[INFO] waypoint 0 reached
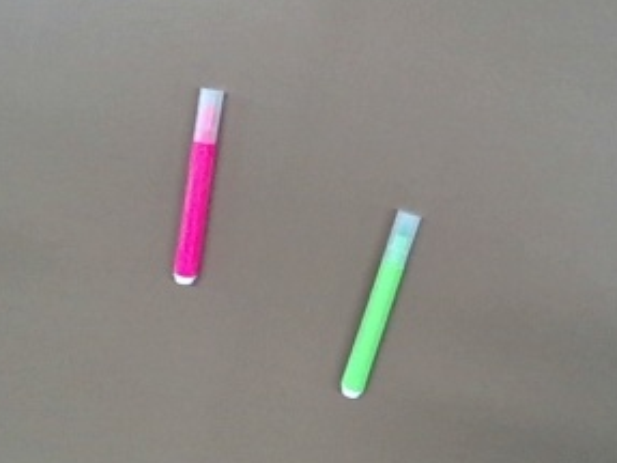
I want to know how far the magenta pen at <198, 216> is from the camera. Approx. 56.0 centimeters.
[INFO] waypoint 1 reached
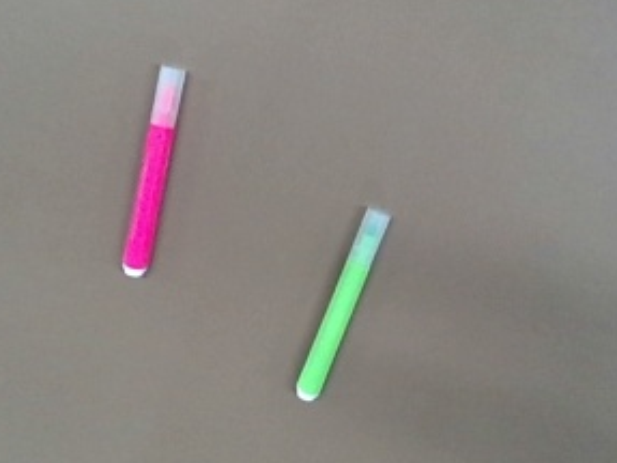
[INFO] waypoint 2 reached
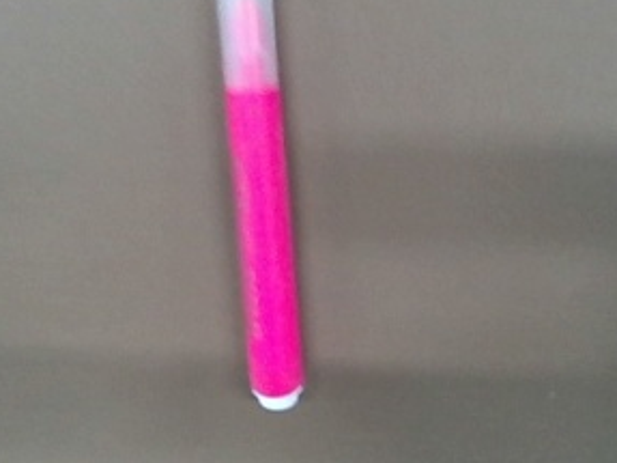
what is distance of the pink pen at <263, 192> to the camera Approx. 24.0 centimeters.
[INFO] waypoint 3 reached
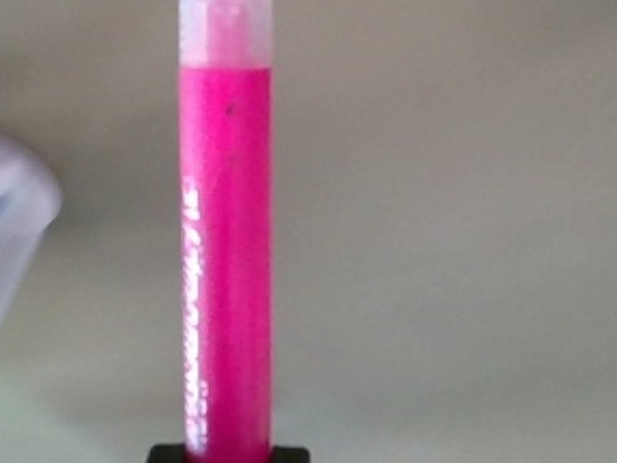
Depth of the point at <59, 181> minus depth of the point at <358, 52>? Approx. 9.5 centimeters.
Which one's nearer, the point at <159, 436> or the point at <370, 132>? The point at <370, 132>.
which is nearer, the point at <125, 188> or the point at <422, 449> The point at <125, 188>.
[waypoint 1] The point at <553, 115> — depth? Approx. 50.6 centimeters.
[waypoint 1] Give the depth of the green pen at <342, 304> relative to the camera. Approx. 52.7 centimeters.
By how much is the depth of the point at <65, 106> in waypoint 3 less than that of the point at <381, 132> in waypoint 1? 11.1 centimeters.
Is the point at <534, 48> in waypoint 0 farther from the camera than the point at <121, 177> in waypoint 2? Yes.
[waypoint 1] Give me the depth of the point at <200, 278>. Approx. 53.1 centimeters.
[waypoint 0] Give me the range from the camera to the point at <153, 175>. Approx. 56.1 centimeters.
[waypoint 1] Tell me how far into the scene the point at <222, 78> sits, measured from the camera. Approx. 49.9 centimeters.
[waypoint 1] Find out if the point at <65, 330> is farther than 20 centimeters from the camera Yes.
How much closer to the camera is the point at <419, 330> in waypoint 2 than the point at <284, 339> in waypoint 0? 31.9 centimeters.
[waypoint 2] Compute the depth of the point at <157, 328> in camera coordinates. Approx. 25.9 centimeters.
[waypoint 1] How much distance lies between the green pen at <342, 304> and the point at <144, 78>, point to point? Approx. 18.5 centimeters.
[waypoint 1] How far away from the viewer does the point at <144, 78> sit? Approx. 49.9 centimeters.
